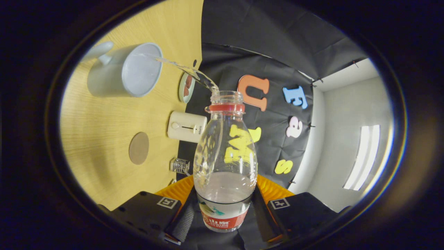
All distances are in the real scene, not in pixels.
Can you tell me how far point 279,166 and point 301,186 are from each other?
1032 millimetres

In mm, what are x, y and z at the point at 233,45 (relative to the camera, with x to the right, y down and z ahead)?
(74, -828, 722)

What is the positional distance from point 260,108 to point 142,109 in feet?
2.92

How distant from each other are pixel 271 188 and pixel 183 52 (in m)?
0.51

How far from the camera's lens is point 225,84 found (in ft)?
2.72

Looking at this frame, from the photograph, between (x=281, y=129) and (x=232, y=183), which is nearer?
(x=232, y=183)

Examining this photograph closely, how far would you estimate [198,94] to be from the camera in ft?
2.57

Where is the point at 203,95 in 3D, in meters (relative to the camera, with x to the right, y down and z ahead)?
(-0.162, -0.286, 0.793)

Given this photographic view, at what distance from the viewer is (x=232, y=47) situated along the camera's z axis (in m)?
0.75

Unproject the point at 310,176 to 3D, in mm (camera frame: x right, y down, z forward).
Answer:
(1546, 984, 1427)

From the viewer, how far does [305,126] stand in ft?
3.69

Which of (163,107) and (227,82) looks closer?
(163,107)

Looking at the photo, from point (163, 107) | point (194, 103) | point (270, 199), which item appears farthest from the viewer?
point (194, 103)

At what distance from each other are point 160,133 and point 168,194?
360 millimetres

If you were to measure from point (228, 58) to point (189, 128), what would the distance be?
809mm

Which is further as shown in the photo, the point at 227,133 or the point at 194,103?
the point at 194,103

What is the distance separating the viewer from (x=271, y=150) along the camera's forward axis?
3.353 ft

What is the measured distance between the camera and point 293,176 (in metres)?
1.21

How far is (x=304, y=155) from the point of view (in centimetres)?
125.5

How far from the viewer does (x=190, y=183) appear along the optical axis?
0.341ft

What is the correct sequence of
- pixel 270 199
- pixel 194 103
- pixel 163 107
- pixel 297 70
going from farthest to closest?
pixel 297 70 > pixel 194 103 > pixel 163 107 > pixel 270 199

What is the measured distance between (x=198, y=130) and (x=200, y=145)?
0.38 meters

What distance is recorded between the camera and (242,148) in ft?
0.29
